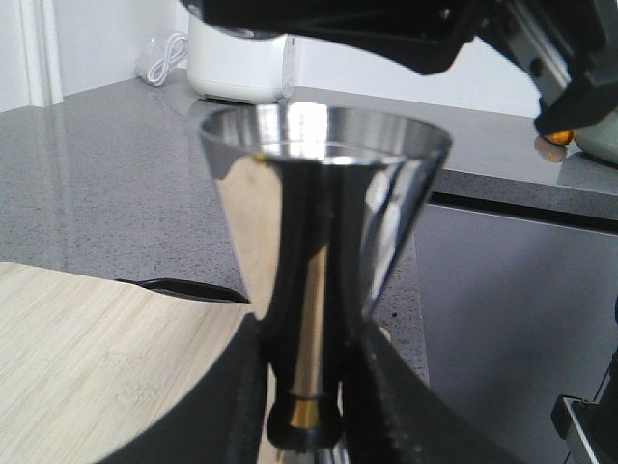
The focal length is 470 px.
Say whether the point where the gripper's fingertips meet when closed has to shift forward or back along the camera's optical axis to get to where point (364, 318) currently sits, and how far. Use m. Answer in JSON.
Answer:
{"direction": "back", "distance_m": 0.027}

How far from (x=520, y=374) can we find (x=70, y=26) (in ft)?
3.279

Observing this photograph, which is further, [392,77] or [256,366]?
[392,77]

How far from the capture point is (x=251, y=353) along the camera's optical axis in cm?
9.1

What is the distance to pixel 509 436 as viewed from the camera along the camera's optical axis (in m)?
0.880

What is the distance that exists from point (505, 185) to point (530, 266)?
14.0 cm

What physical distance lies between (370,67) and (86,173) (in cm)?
86.4

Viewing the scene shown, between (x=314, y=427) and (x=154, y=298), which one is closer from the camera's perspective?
(x=314, y=427)

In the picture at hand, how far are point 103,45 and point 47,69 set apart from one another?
0.630 feet

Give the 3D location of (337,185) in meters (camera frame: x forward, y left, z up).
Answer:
(0.067, -0.004, 0.004)

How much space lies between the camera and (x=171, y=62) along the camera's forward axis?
41.70 inches

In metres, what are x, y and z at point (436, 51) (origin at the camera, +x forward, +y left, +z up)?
(0.139, -0.037, 0.047)

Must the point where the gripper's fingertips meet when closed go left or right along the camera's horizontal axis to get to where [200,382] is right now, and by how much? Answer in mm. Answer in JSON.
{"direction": "left", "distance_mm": 19}

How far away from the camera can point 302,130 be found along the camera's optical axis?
0.109 m

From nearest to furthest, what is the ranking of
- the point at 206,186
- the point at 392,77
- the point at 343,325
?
the point at 343,325 → the point at 206,186 → the point at 392,77

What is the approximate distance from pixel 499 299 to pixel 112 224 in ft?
2.007

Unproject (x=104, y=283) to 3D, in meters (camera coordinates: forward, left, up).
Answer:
(0.328, 0.140, -0.049)

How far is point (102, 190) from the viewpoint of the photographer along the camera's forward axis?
51.2 centimetres

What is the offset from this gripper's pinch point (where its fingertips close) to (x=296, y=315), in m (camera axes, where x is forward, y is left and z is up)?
(-0.033, 0.002, 0.015)

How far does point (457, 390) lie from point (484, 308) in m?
0.177

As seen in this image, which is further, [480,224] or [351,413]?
[480,224]

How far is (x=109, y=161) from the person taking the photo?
1.958 ft

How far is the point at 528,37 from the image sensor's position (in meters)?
0.117

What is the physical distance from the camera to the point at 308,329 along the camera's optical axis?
8.5 cm

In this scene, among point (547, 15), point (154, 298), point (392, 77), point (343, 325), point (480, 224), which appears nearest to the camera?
point (343, 325)

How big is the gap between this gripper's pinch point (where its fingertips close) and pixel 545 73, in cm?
8.9

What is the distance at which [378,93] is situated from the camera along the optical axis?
1.258 metres
